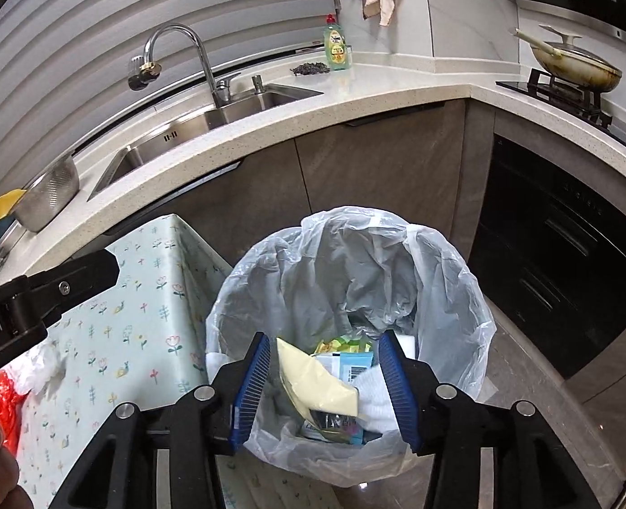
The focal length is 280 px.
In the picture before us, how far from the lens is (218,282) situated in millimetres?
477

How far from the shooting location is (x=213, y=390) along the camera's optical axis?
0.245 feet

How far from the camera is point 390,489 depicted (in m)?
0.586

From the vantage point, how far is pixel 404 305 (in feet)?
1.157

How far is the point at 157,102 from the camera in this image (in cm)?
78.6

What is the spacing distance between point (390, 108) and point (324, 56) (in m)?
0.614

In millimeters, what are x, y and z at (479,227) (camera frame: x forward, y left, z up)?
(810, -552, 97)

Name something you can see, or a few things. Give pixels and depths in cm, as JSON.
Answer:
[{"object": "round bin", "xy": [466, 327], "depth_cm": 22.1}]

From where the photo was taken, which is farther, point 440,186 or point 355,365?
point 440,186

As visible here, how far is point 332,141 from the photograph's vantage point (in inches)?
21.02

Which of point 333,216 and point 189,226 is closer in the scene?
point 333,216

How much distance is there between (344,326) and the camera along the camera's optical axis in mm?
421

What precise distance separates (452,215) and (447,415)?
95.2cm

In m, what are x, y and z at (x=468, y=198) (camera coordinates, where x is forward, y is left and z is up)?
(0.795, -0.502, 0.189)

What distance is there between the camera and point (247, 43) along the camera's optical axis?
798mm

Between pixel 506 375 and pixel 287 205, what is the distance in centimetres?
91.9

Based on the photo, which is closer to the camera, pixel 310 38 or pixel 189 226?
pixel 189 226

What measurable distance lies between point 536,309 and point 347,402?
0.807 m
